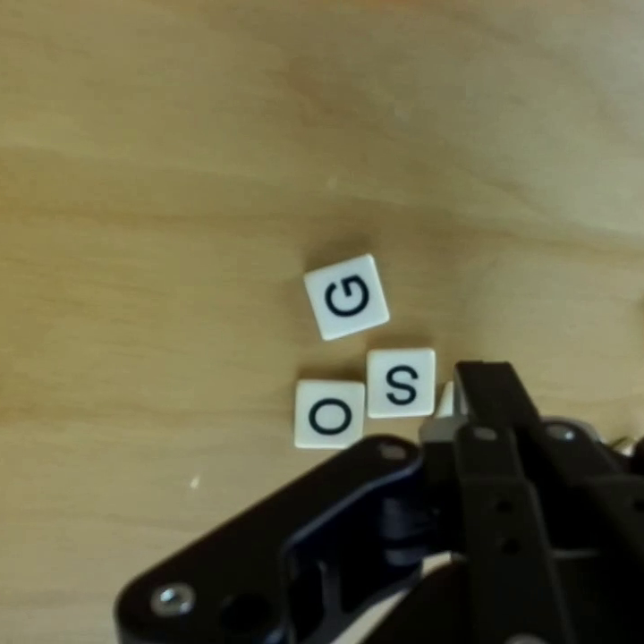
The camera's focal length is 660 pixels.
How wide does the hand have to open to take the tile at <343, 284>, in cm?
1.9 centimetres
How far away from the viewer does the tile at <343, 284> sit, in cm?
16.9 centimetres
